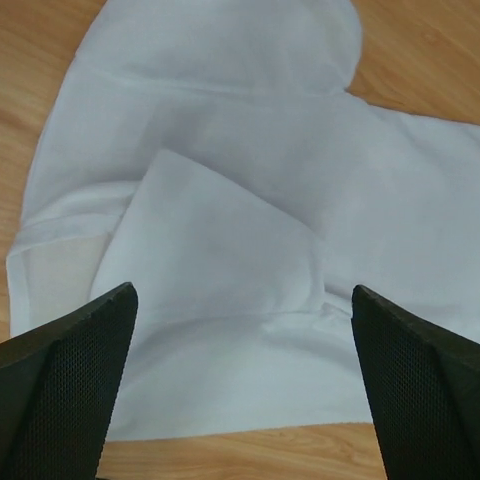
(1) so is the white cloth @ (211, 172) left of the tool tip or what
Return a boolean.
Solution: true
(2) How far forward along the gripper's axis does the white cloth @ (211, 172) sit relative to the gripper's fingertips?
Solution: about 5.7 inches
